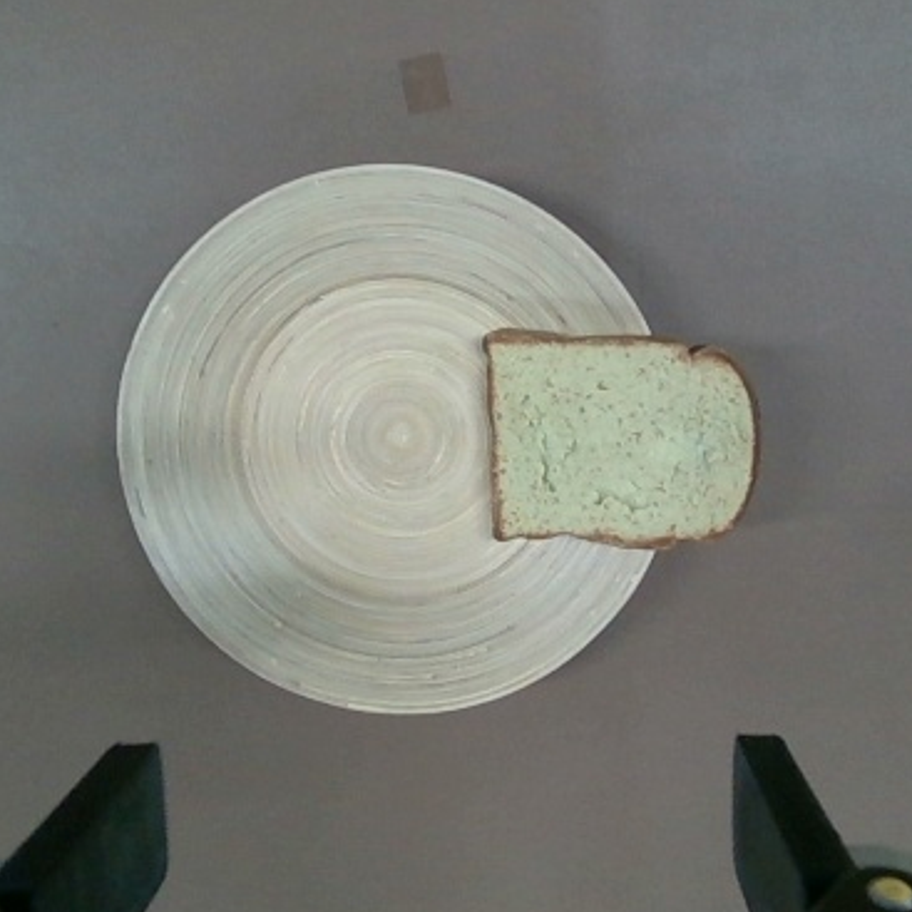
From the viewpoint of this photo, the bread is 50.0 centimeters away.
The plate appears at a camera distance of 54.7 centimeters.
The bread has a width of 14.0 centimeters.
